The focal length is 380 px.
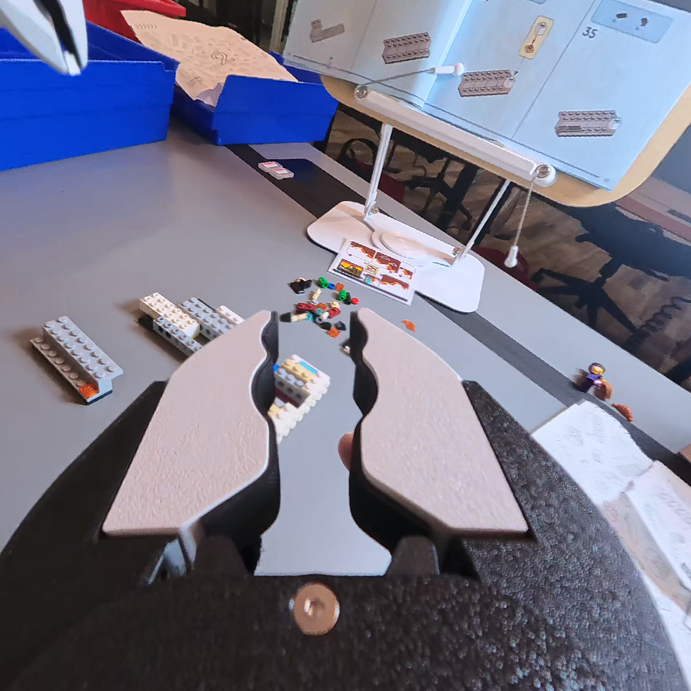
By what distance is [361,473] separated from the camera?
7.3 centimetres

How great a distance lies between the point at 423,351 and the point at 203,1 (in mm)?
4543

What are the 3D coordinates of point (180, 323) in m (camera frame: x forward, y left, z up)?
(0.282, 0.127, 0.017)

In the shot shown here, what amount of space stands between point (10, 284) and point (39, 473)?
16.7cm

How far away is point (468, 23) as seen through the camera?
0.35 metres

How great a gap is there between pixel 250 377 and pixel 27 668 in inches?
2.38

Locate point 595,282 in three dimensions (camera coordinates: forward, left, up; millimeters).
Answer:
(2145, -1305, 332)

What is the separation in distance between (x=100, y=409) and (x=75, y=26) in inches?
10.08

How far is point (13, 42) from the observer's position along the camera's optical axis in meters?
0.47

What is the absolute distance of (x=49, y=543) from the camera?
0.188 ft

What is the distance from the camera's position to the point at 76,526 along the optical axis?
0.06 meters

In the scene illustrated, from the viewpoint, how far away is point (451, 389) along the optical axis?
0.309ft

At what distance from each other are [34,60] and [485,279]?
0.55m

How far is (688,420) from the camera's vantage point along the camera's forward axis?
0.44 metres

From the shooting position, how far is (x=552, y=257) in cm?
297.8

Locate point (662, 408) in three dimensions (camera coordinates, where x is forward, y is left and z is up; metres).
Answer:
(0.440, -0.333, -0.066)

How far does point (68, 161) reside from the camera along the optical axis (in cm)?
42.0

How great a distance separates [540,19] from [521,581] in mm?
440
